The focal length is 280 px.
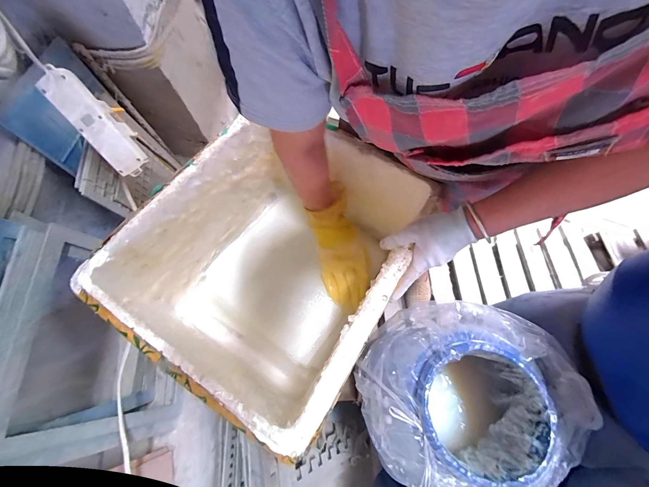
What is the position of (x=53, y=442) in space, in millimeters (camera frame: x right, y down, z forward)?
(-412, 303, 426)

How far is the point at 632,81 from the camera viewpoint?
0.164 m

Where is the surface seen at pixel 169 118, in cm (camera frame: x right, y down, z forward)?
(-42.7, -34.6, 77.2)

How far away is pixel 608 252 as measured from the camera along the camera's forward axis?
111.9cm

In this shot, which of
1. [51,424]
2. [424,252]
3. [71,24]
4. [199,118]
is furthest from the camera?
[199,118]

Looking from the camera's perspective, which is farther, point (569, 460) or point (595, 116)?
point (569, 460)

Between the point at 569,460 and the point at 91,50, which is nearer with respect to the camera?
the point at 569,460

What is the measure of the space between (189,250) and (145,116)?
44.7cm

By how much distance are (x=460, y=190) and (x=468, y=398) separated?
2.619ft

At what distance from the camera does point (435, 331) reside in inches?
23.58

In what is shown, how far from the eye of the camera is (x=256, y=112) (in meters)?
0.283

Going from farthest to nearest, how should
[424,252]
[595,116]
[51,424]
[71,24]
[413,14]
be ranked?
[71,24]
[51,424]
[424,252]
[595,116]
[413,14]

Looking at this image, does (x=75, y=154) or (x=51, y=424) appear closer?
(x=51, y=424)

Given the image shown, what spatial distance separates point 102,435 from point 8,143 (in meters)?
0.533

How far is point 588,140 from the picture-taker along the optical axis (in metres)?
0.208

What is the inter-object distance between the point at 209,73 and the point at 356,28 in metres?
0.893

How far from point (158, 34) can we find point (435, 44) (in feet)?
2.364

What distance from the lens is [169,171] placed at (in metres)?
0.747

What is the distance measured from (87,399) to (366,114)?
788mm

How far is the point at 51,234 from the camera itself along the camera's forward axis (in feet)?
1.570

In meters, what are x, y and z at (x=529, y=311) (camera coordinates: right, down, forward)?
(0.524, 0.175, 0.715)

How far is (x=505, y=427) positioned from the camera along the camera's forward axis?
618 mm

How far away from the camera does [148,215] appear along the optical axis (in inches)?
16.90
